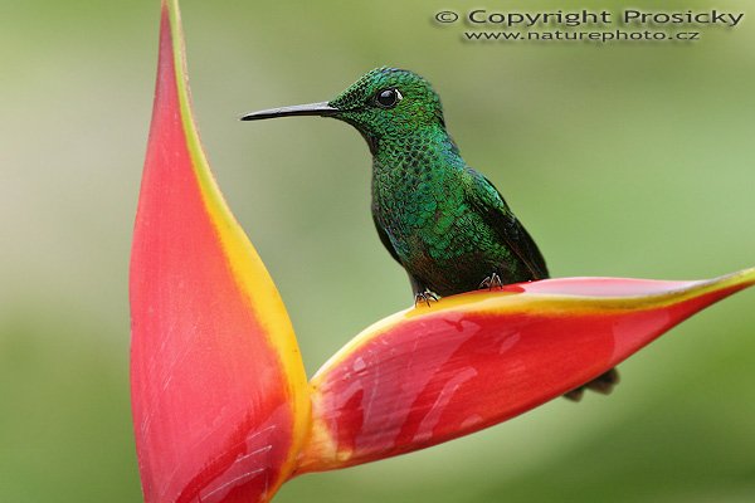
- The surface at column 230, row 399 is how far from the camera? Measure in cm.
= 32.1
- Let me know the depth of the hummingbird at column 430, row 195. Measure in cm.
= 36.3
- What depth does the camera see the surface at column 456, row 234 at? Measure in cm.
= 36.8
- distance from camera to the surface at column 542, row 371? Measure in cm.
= 32.8
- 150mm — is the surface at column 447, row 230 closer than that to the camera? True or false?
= False
